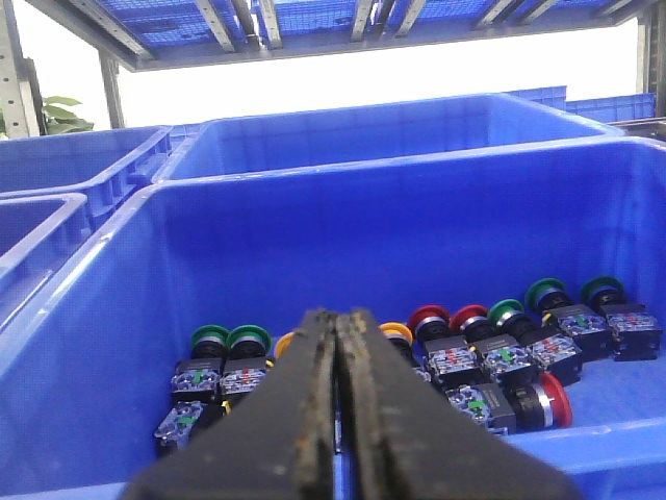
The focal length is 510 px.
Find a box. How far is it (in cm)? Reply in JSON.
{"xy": [470, 122], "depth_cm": 75.0}
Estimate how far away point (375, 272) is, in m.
0.459
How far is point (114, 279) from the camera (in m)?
0.318
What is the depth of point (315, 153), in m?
0.738
